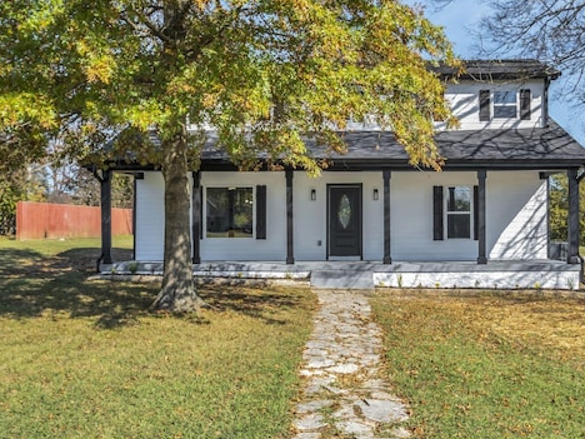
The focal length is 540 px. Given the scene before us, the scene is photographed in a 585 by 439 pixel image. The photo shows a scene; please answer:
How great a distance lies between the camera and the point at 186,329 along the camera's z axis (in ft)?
24.8

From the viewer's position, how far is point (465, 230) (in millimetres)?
13861

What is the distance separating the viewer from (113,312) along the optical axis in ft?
29.1

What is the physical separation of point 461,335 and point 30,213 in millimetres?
24084

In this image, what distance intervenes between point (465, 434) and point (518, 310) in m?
6.31

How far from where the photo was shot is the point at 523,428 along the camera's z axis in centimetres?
398

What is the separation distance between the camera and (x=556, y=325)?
8142 millimetres

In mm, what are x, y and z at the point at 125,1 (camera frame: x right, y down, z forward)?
(-1903, -2488, 6268)

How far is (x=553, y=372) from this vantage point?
5.53m

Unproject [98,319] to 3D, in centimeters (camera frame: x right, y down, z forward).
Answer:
(-292, 151, 829)

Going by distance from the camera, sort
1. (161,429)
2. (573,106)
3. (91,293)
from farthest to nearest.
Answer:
(573,106), (91,293), (161,429)

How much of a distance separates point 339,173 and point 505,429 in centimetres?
1034

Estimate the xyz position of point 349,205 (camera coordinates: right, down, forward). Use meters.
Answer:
(1.50, -0.36, 14.11)

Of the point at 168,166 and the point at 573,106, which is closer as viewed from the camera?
the point at 168,166

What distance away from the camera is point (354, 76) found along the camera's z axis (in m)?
5.91

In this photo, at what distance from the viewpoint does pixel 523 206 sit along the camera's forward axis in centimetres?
1396

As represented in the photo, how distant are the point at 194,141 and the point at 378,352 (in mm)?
4412

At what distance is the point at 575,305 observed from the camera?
32.9 ft

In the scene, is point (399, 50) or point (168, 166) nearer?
point (399, 50)

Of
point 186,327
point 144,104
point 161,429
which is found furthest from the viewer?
point 186,327

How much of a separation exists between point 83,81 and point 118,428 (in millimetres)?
4011

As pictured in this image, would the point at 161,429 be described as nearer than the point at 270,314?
Yes

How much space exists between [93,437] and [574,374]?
4.61m
